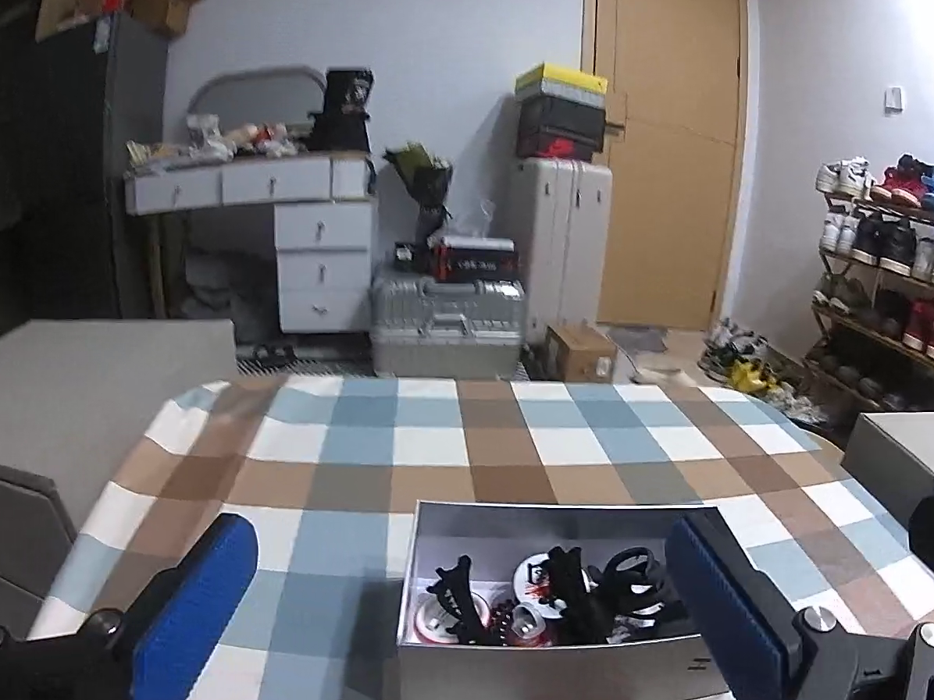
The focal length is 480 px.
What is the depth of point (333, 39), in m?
1.605
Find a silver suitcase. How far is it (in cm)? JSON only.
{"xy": [431, 331], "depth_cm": 146.9}
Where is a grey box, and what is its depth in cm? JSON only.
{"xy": [440, 680], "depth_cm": 17.5}
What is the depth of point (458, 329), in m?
1.473
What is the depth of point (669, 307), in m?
2.292
